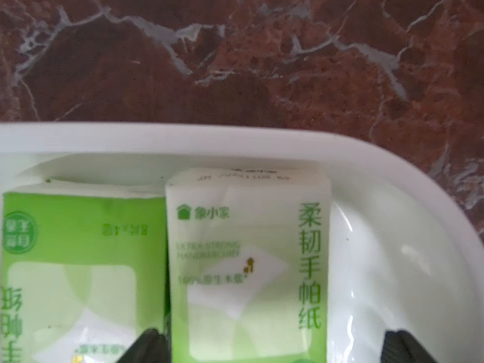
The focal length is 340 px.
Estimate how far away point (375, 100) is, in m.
0.14
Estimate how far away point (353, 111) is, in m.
0.14
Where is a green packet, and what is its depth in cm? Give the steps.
Position in the image: (83, 234)
Edges: (0, 302), (165, 306)
Size in pixels = sqrt((165 - 0)^2 + (306 - 302)^2) = 165 px
Real size ≈ 5.1 cm
Distance from the camera = focal length * real size / size in pixels = 340 * 5.1 / 165 = 10.5 cm
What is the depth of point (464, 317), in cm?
8.3
